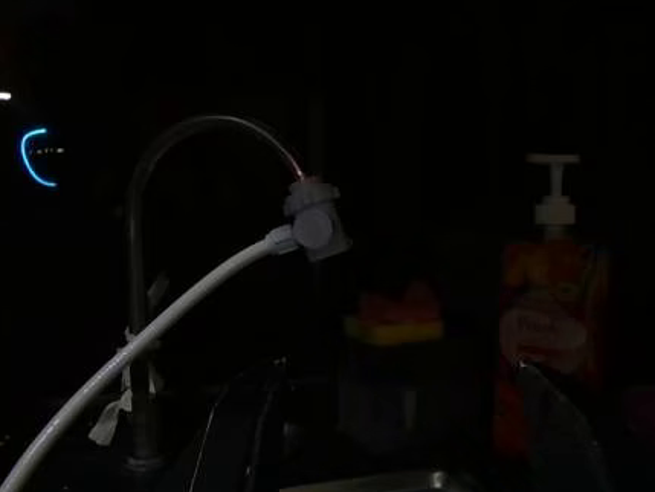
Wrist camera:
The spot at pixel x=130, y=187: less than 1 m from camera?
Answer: yes
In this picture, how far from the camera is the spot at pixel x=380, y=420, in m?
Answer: 0.561 m or so.
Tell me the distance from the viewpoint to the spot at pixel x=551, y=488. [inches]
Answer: Roughly 3.4 in.
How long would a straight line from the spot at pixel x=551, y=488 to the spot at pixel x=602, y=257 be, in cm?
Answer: I get 46.5 cm.
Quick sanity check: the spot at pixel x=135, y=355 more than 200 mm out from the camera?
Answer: yes
